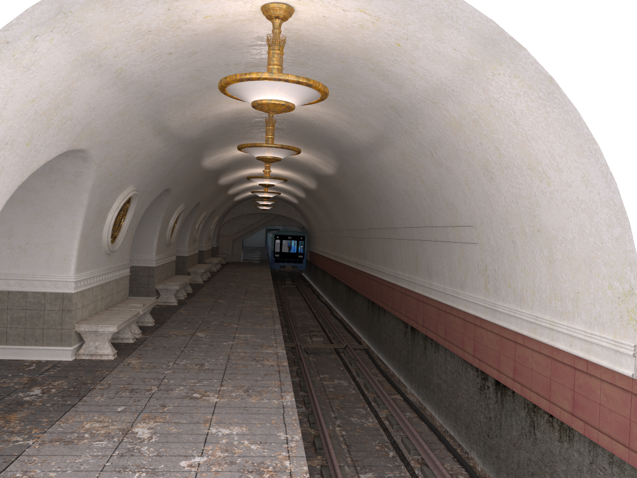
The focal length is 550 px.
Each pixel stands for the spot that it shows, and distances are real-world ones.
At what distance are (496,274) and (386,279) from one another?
235 inches

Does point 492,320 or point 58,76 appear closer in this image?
point 58,76

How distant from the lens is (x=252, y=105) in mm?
4982

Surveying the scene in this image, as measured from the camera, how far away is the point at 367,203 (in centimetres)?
1305

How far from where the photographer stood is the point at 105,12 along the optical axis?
14.1 ft

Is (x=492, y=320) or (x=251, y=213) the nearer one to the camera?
(x=492, y=320)

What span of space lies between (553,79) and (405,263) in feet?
23.6

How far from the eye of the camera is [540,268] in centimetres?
566

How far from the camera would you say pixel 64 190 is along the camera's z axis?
756 centimetres

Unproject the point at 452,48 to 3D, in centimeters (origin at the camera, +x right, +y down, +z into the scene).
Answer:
(115, -163, 472)

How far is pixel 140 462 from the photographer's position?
4619 millimetres

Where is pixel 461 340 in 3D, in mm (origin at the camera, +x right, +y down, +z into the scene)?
(2064, 1464, 7942)

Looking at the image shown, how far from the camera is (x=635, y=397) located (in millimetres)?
4263

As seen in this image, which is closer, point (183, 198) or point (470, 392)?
point (470, 392)

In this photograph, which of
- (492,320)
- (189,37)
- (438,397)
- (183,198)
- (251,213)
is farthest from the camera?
(251,213)

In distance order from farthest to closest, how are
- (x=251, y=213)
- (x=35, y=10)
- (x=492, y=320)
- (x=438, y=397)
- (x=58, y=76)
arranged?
(x=251, y=213) > (x=438, y=397) > (x=492, y=320) > (x=58, y=76) > (x=35, y=10)

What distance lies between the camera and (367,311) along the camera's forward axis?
1542 cm

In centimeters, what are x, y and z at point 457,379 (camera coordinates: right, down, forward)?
(210, 212, 833)

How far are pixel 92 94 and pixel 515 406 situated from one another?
5767mm

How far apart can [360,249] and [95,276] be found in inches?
346

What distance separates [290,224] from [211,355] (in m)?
26.8

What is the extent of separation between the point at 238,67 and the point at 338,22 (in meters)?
1.96

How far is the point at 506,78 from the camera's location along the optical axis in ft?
14.9
